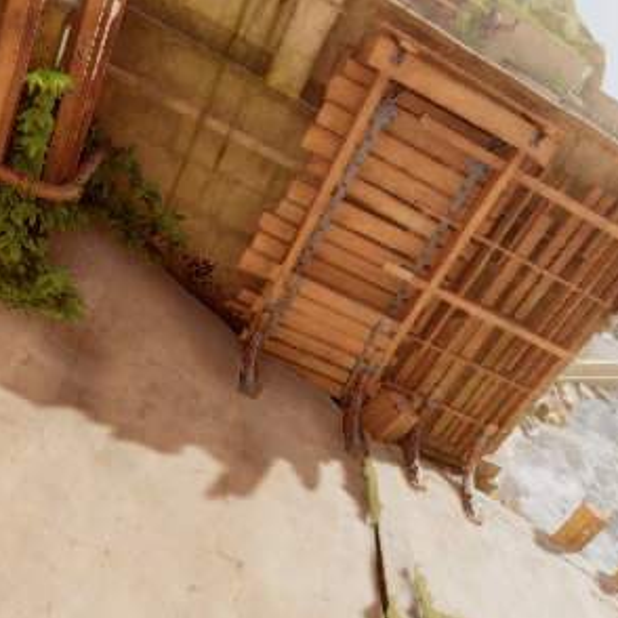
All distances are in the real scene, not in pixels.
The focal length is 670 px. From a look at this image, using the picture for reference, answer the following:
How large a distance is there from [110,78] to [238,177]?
1.96 metres

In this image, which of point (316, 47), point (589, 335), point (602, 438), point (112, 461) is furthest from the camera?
point (602, 438)

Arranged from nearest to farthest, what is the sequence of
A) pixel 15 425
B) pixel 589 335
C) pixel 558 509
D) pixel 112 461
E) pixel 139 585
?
1. pixel 139 585
2. pixel 15 425
3. pixel 112 461
4. pixel 589 335
5. pixel 558 509

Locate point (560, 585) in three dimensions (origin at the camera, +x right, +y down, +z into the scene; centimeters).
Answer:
(426, 469, 1077)

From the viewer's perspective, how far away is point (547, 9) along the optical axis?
115ft

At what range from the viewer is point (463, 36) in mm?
27565

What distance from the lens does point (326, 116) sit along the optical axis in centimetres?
923

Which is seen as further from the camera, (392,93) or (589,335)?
(589,335)

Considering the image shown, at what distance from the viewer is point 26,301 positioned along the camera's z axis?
24.9ft

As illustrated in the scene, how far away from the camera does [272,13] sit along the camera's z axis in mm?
8964

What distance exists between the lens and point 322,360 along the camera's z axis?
10.5m

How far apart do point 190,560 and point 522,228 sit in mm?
6677

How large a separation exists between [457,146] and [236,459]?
491cm

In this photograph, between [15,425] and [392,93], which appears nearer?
[15,425]

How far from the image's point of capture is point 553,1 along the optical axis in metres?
37.7

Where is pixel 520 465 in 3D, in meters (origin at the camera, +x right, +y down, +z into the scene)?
(6.15, 4.64, 19.15)

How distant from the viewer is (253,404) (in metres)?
8.98

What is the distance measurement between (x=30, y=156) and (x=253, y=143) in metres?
3.10

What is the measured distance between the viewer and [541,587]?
33.6 feet

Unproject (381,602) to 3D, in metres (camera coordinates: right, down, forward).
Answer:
(0.87, 3.48, 7.47)

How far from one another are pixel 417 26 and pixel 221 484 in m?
6.07

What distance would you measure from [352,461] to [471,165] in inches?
172

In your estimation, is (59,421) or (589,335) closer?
(59,421)
